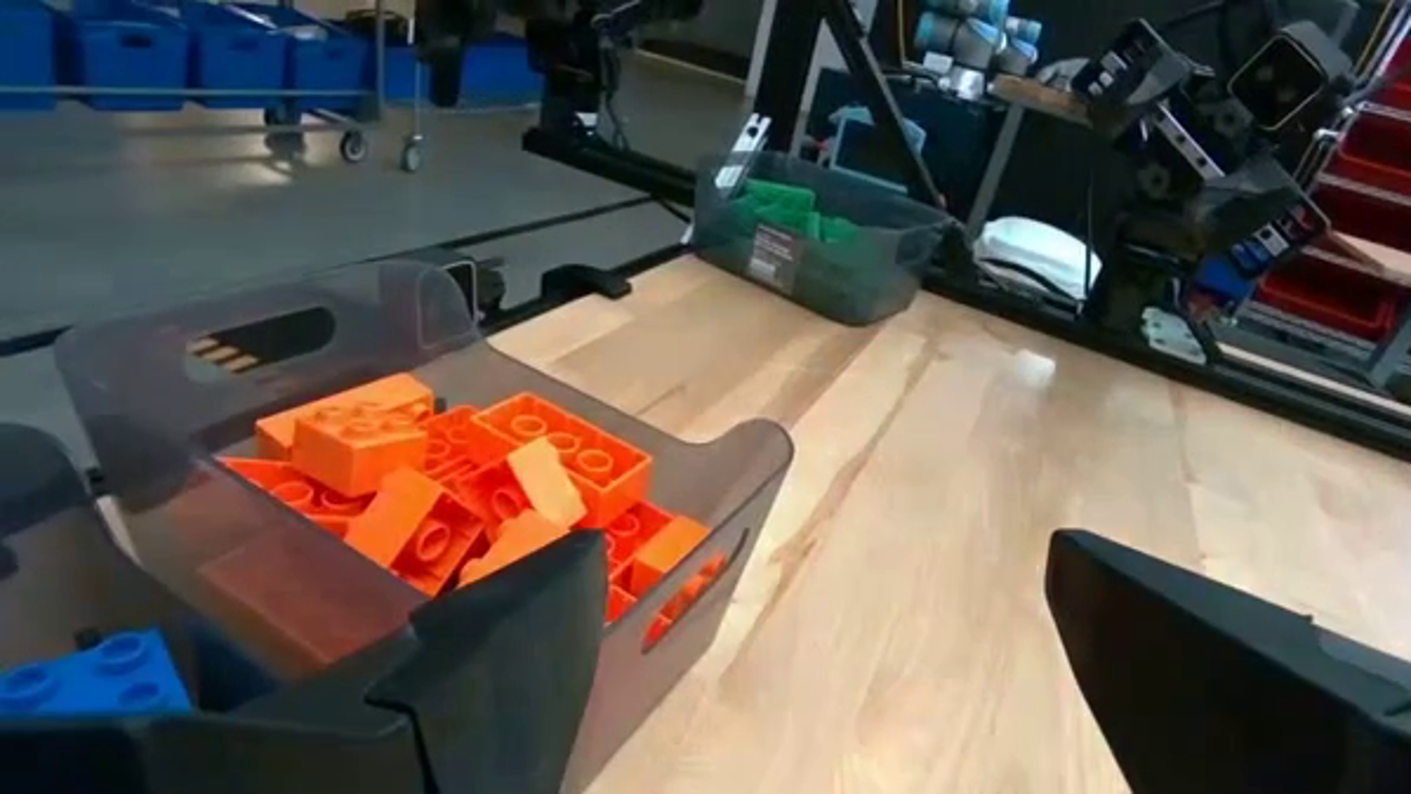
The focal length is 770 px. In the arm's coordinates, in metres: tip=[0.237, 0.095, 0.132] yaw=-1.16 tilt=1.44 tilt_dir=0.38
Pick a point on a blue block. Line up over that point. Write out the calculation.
Blue block: pixel (111, 679)
Going straight down, the gripper lands: below the picture
Offset right in the picture ≈ -0.140 m
Offset up in the picture ≈ 0.035 m
Picture right, in the arm's axes = (cos(yaw), sin(yaw)) = (cos(-1.16), sin(-1.16)) = (0.399, -0.917)
Picture up, in the arm's axes = (-sin(yaw), cos(yaw)) = (0.917, 0.399)
Move = offset right × picture right + offset up × picture up = -0.140 × (0.399, -0.917) + 0.035 × (0.917, 0.399) = (-0.024, 0.142) m
Goal = tip + move = (0.237, 0.095) + (-0.024, 0.142) = (0.213, 0.237) m
Distance to move = √((-0.024)² + 0.142²) = 0.144 m
Already lined up (within 0.02 m)? 0.144 ≥ 0.02, so no
